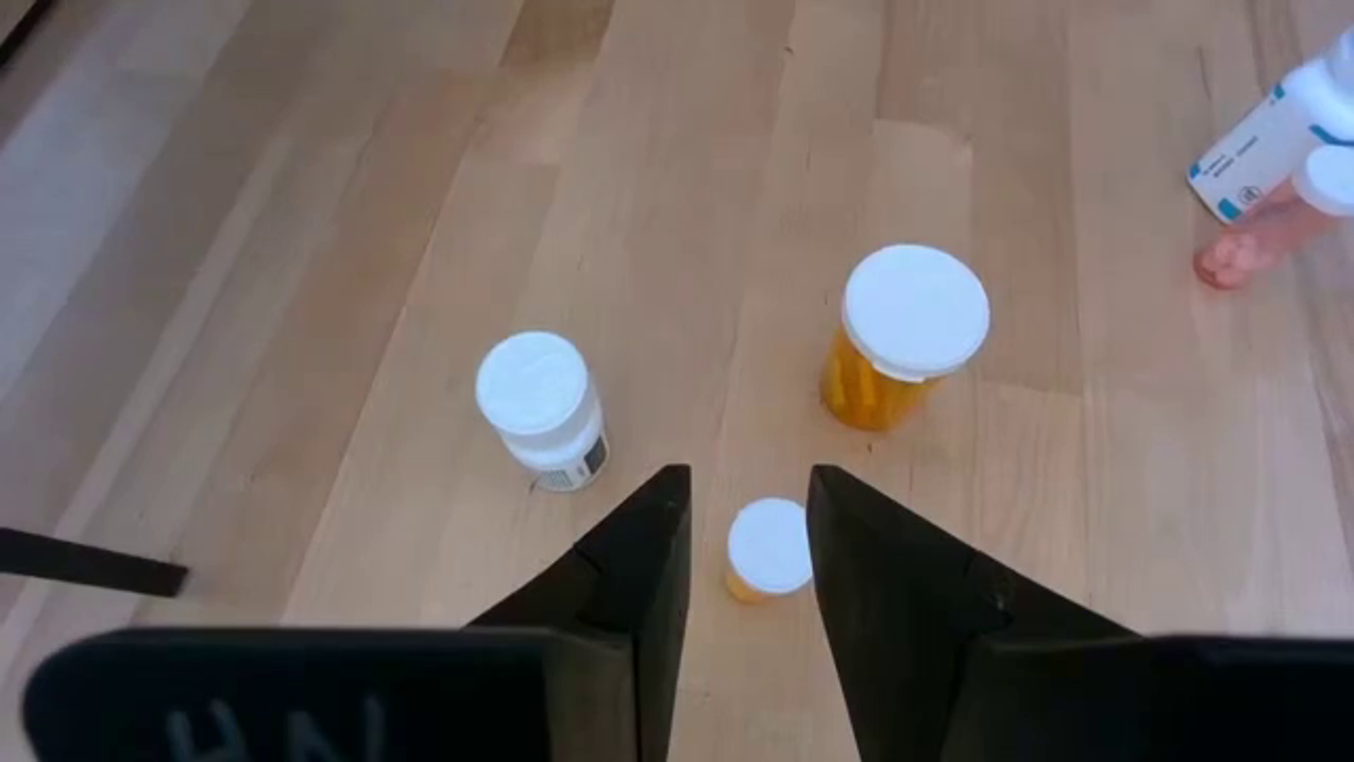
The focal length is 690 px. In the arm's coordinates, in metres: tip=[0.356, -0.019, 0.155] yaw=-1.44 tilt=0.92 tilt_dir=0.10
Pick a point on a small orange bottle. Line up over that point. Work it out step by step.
Small orange bottle: at (771, 553)
Going straight down, the gripper lands at: (697, 679)
Error right in the picture ≈ 0.017 m
Error up in the picture ≈ 0.023 m
Picture right, in the arm's axes = (cos(yaw), sin(yaw)) = (cos(-1.44), sin(-1.44)) = (0.130, -0.991)
Picture up, in the arm's axes = (-sin(yaw), cos(yaw)) = (0.991, 0.130)
Move = error right × picture right + error up × picture up = 0.017 × (0.130, -0.991) + 0.023 × (0.991, 0.130) = (0.025, -0.014) m
Goal = tip + move = (0.356, -0.019) + (0.025, -0.014) = (0.381, -0.033) m
Length of the move = √(0.025² + (-0.014)²) = 0.029 m
Lined up before the move (within 0.02 m)? 0.029 ≥ 0.02, so no
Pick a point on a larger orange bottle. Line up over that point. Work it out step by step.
Larger orange bottle: at (906, 337)
Going straight down, the gripper lands at: (697, 679)
Error right in the picture ≈ 0.061 m
Error up in the picture ≈ 0.086 m
Picture right, in the arm's axes = (cos(yaw), sin(yaw)) = (cos(-1.44), sin(-1.44)) = (0.130, -0.991)
Picture up, in the arm's axes = (-sin(yaw), cos(yaw)) = (0.991, 0.130)
Move = error right × picture right + error up × picture up = 0.061 × (0.130, -0.991) + 0.086 × (0.991, 0.130) = (0.093, -0.049) m
Goal = tip + move = (0.356, -0.019) + (0.093, -0.049) = (0.449, -0.068) m
Length of the move = √(0.093² + (-0.049)²) = 0.105 m
Lined up before the move (within 0.02 m)? 0.105 ≥ 0.02, so no
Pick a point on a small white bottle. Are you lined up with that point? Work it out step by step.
Small white bottle: at (536, 409)
Going straight down, the gripper lands at: (697, 679)
Error right in the picture ≈ -0.051 m
Error up in the picture ≈ 0.061 m
Picture right, in the arm's axes = (cos(yaw), sin(yaw)) = (cos(-1.44), sin(-1.44)) = (0.130, -0.991)
Picture up, in the arm's axes = (-sin(yaw), cos(yaw)) = (0.991, 0.130)
Move = error right × picture right + error up × picture up = -0.051 × (0.130, -0.991) + 0.061 × (0.991, 0.130) = (0.054, 0.058) m
Goal = tip + move = (0.356, -0.019) + (0.054, 0.058) = (0.410, 0.039) m
Length of the move = √(0.054² + 0.058²) = 0.079 m
Lined up (within 0.02 m)? 0.079 ≥ 0.02, so no
